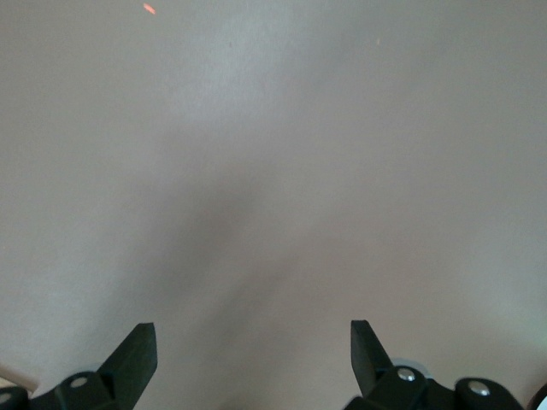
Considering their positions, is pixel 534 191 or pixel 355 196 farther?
pixel 534 191

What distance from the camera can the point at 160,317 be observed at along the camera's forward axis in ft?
1.255

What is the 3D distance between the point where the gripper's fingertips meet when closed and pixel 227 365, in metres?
0.288

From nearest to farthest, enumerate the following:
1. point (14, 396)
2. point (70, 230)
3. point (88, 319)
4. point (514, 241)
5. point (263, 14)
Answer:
point (14, 396), point (263, 14), point (70, 230), point (88, 319), point (514, 241)

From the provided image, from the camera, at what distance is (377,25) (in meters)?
0.338

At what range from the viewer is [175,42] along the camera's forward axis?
0.315 meters

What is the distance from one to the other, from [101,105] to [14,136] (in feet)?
0.285

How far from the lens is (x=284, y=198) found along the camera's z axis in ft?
1.211

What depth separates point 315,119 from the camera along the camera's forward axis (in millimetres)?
353

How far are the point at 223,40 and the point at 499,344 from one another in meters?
0.539

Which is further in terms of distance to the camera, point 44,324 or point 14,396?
point 44,324

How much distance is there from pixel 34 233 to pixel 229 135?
22.6 cm

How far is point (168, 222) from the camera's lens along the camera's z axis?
14.05 inches

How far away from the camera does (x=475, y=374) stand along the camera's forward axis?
1.567 ft

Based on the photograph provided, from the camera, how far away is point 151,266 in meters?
0.366

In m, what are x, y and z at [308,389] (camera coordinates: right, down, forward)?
(0.043, 0.244, 0.439)

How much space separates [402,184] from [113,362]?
0.349 m

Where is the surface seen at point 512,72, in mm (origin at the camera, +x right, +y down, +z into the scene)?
(269, -153, 372)

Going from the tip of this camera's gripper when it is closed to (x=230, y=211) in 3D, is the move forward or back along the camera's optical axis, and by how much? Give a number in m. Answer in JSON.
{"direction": "forward", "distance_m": 0.200}

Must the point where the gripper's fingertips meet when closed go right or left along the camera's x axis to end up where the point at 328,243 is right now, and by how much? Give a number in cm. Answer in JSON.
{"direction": "right", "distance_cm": 7.3}

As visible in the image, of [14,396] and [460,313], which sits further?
[460,313]

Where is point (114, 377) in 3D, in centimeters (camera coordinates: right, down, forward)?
(-5.6, 5.9, 11.3)

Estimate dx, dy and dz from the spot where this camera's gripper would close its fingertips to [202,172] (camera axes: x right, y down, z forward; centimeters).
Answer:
(-6.6, -9.6, 18.5)

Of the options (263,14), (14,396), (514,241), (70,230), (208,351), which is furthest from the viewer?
(514,241)

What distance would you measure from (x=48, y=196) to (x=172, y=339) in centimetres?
20.8

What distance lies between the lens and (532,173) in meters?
0.409
